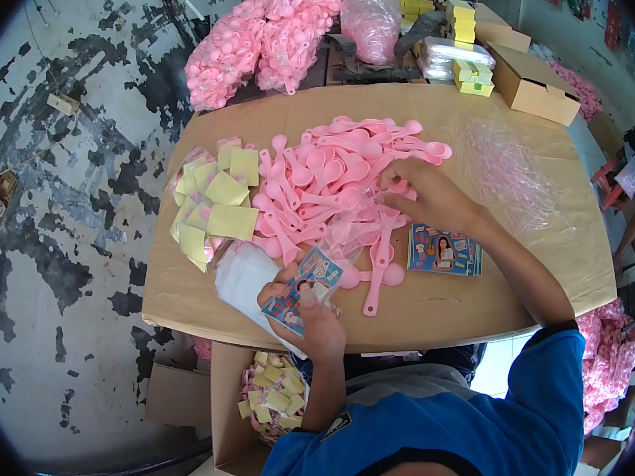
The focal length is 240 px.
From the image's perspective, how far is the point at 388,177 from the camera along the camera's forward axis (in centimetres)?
30.1

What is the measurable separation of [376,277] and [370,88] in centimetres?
46.9

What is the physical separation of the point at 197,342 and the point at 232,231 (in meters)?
1.027

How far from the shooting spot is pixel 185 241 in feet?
1.407

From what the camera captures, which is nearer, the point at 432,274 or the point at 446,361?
the point at 432,274

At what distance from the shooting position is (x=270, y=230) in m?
0.409

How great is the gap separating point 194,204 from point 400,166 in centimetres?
39.2

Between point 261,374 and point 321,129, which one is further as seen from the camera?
point 261,374

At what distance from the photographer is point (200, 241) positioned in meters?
0.404

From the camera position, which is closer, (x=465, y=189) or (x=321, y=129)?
(x=465, y=189)

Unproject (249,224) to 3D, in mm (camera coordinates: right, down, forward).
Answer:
(-119, -23, 414)

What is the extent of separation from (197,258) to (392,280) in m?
0.345

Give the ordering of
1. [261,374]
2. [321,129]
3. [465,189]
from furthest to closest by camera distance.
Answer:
[261,374] > [321,129] > [465,189]

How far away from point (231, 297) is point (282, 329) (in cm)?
17.2

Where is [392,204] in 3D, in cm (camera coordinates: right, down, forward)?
(9.5, -4.2, 29.5)

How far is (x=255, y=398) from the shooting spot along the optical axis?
81.8 centimetres

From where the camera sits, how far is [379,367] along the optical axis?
1.820 feet

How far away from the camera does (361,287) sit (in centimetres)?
35.8

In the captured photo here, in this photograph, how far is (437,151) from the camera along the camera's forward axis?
384 mm

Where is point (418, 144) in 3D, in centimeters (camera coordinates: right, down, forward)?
(19.2, -17.7, 41.1)

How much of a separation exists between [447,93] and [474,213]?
1.390 ft

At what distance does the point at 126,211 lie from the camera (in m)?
0.799

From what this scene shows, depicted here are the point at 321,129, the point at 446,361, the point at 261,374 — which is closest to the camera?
the point at 321,129
